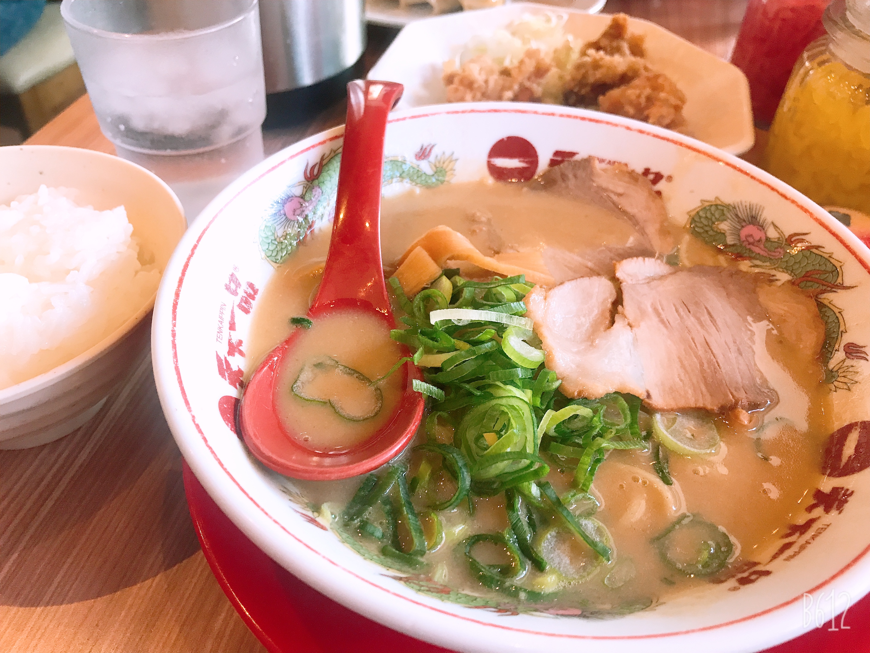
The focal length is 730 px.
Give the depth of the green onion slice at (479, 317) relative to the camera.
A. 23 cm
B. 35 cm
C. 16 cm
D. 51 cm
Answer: A
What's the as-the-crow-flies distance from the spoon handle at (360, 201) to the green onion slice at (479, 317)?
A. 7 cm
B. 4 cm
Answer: A
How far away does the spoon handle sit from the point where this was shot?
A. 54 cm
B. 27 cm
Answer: B
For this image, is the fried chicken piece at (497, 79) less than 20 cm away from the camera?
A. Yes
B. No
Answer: B
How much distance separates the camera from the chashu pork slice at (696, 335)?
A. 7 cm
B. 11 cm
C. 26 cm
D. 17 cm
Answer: C
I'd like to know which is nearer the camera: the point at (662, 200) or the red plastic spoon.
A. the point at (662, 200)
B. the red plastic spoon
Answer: B
